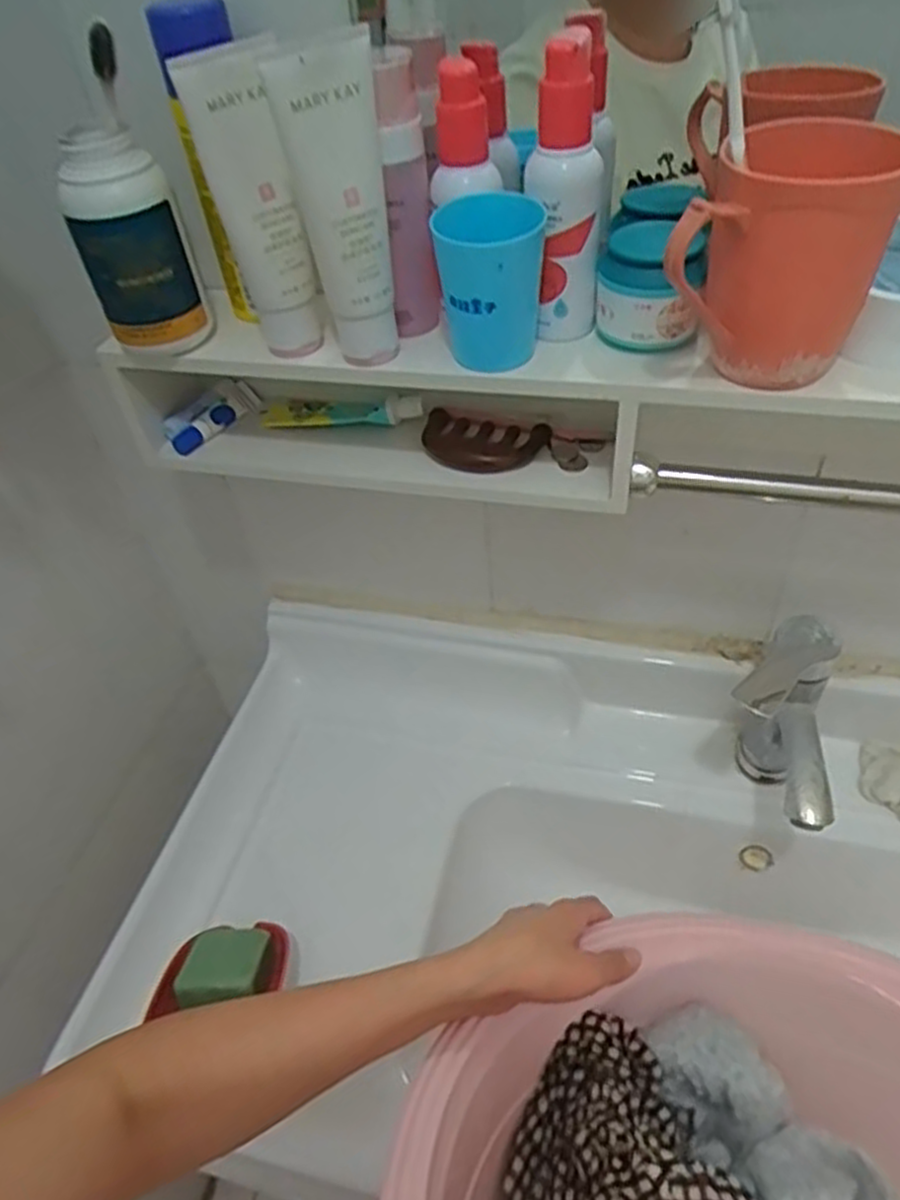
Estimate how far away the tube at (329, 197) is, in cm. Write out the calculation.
Edge pixels: (316, 36), (352, 364)
Actual span: about 18.5 cm
Span in pixels = sqrt((352 - 316)^2 + (364 - 36)^2) = 330 px
Focal length: about 760 px
Depth = focal length * actual span / span in pixels = 760 * 18.5 / 330 = 42.6 cm
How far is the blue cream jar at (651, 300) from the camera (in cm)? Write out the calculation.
Edge pixels: (650, 220), (650, 353)
Actual span: about 7.9 cm
Span in pixels = 353 - 220 = 133 px
Depth = focal length * actual span / span in pixels = 760 * 7.9 / 133 = 45.1 cm
